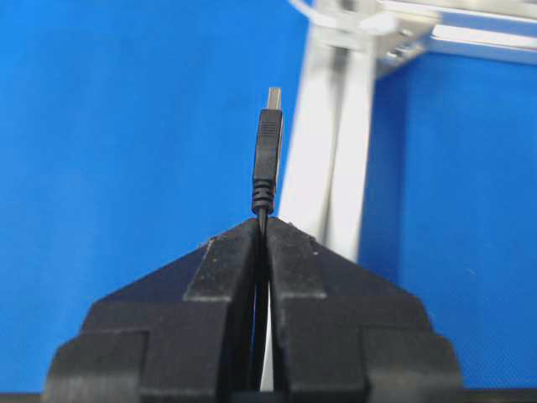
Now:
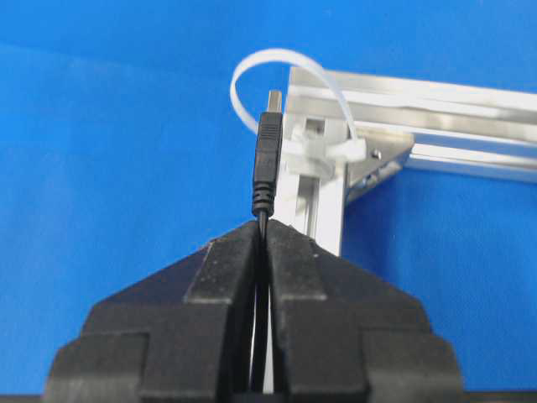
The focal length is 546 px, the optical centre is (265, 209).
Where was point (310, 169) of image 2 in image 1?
[343, 41]
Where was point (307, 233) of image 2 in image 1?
[337, 103]
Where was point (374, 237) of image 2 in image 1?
[400, 113]
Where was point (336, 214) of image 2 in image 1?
[366, 83]
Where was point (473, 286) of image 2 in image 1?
[492, 158]
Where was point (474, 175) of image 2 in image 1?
[497, 60]
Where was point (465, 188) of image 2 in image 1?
[488, 72]
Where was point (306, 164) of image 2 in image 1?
[339, 36]
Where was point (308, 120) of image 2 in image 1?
[340, 0]
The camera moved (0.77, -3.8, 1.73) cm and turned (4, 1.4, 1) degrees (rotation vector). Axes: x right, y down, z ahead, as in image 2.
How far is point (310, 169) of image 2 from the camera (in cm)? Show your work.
Match in image 1: (343, 41)
Lens distortion: small
With the camera's turn undone = (343, 41) rotated by (-4, -1.4, -1) degrees = (326, 81)
Parallax in y = 81 - 169 = -88 px
Pixels from centre = 81 - 209 = -128 px
Depth = (focal length * move down - pixels from centre * move ahead) / parallax = (546 * (-3.8) - (-128) * 1.73) / (-88) = (-2074.8 - (-221.44)) / (-88) = -1853.36 / (-88) = 21.1 cm
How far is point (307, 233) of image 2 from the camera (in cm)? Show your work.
Match in image 1: (337, 103)
Lens distortion: small
With the camera's turn undone = (337, 103) rotated by (-4, -1.4, -1) degrees = (321, 141)
Parallax in y = 141 - 233 = -92 px
Pixels from centre = 141 - 209 = -68 px
Depth = (focal length * move down - pixels from centre * move ahead) / parallax = (546 * (-3.8) - (-68) * 1.73) / (-92) = (-2074.8 - (-117.64)) / (-92) = -1957.16 / (-92) = 21.3 cm
